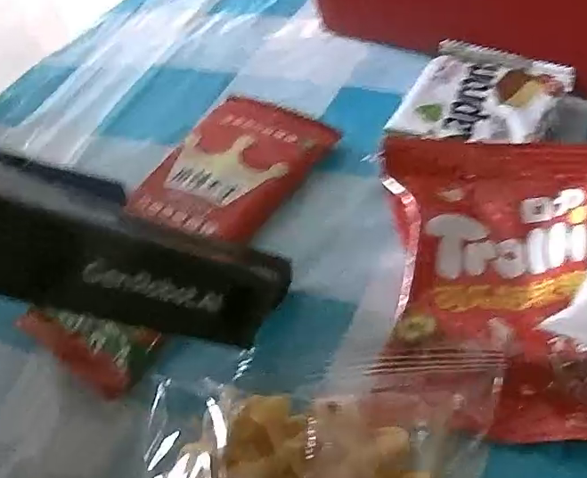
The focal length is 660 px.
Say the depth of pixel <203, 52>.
34.3 cm
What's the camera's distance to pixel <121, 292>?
13.5 cm
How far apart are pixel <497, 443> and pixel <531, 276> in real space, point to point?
5.1 cm
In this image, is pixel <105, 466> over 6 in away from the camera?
yes
